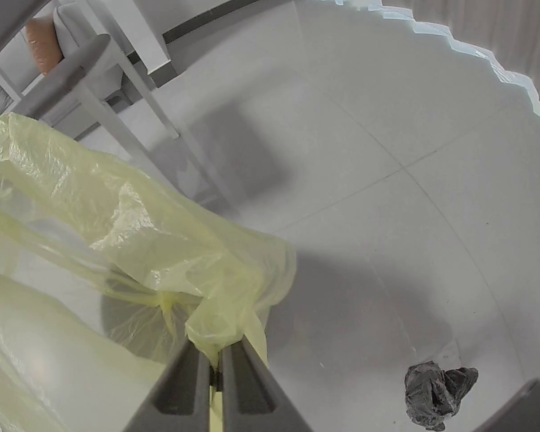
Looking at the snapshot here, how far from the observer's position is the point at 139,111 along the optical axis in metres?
0.955

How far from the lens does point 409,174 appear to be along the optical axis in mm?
522

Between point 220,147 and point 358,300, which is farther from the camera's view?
point 220,147

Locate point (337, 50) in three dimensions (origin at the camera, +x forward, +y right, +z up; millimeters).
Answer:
(824, 305, 652)

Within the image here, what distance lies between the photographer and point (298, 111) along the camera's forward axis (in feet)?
2.283

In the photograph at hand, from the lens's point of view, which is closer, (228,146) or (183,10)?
(228,146)

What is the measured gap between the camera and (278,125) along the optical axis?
2.240 ft

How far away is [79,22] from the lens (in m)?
0.589

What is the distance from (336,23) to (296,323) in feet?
4.239

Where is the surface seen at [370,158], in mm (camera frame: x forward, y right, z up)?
(563, 252, 138)

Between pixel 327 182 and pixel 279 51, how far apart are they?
73.9 centimetres

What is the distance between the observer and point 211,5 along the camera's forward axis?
130.0 centimetres

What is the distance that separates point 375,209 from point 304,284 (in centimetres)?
22.1

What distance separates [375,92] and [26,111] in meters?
0.865

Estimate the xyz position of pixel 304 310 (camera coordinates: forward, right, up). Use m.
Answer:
(0.437, 0.069, -0.178)

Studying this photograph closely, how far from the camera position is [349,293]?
0.436 meters

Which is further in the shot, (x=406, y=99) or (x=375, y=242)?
(x=406, y=99)

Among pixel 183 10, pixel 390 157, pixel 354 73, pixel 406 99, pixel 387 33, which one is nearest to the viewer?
pixel 390 157

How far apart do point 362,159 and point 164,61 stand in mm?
1047

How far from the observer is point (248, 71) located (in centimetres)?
87.8

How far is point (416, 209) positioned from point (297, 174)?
0.285m

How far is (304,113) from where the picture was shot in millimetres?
683

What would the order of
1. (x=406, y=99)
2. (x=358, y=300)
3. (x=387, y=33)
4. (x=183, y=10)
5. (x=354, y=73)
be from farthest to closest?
(x=183, y=10), (x=387, y=33), (x=354, y=73), (x=406, y=99), (x=358, y=300)
